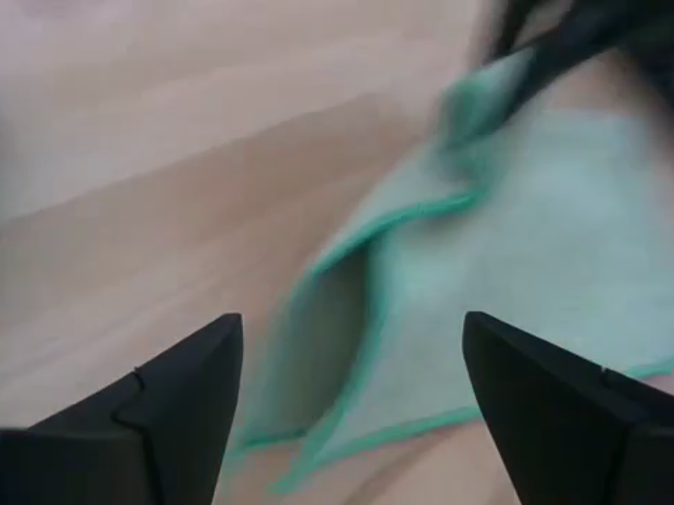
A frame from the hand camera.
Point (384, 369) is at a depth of 235 mm.
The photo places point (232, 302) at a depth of 217 mm.
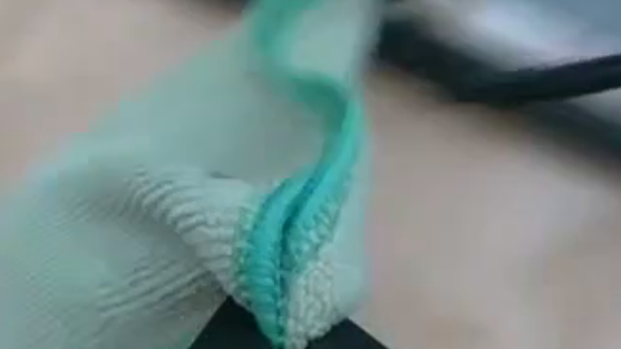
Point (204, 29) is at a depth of 457 mm.
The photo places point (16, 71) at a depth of 368 mm.
